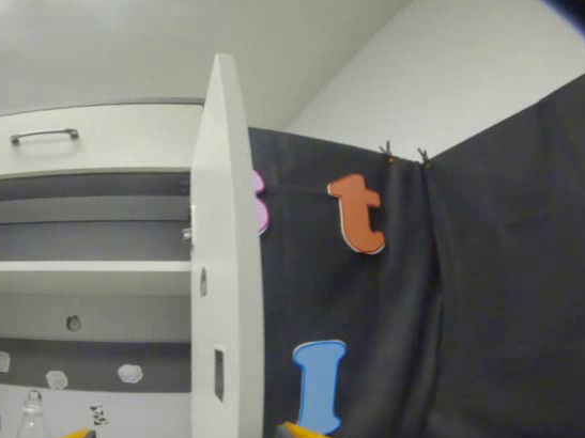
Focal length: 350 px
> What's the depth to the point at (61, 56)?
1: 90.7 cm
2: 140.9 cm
2
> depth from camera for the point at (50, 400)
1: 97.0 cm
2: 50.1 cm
2
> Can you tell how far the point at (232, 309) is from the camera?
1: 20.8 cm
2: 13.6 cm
1
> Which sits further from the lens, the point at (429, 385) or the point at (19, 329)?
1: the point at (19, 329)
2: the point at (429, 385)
2
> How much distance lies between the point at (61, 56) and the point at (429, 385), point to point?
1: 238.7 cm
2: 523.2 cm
1
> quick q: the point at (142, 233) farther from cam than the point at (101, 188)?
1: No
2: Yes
2
